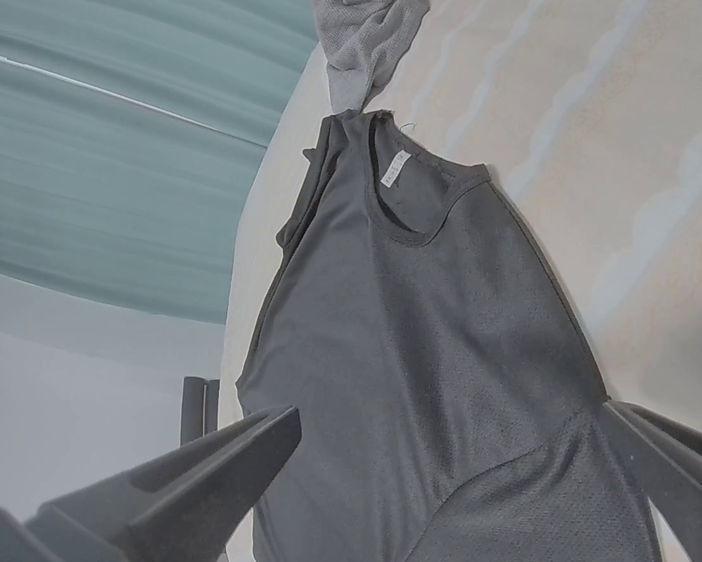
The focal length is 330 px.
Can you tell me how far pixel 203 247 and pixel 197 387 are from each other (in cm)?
102.4

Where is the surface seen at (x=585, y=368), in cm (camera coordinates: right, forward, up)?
(8.5, 10.1, -3.5)

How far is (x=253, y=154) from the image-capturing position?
1.712 m

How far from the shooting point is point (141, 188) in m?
1.773

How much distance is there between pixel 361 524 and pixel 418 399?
12.5 centimetres

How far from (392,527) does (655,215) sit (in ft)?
0.752

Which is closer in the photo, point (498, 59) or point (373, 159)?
point (498, 59)

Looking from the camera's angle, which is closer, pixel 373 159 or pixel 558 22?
pixel 558 22

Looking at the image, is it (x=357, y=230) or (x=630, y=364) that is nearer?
(x=630, y=364)

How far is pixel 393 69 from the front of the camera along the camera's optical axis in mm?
329

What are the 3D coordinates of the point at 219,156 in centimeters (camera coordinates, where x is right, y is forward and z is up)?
(-72.6, 170.1, 64.0)

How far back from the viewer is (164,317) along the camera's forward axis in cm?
265.7

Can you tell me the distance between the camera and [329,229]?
1.247ft

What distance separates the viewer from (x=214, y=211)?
1.969m

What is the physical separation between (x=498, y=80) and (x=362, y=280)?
0.184 meters

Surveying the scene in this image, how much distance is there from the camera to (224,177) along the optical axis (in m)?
1.800

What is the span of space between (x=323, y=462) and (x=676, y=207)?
318 millimetres

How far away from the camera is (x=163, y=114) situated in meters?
1.484

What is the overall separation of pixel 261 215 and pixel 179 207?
4.058ft

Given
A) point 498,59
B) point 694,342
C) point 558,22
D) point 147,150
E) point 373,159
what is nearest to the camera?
point 694,342

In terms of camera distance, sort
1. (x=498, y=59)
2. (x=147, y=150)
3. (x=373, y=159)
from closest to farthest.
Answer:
(x=498, y=59)
(x=373, y=159)
(x=147, y=150)

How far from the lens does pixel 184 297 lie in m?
2.526

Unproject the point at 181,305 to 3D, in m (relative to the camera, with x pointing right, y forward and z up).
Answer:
(-1.337, 2.575, -0.205)
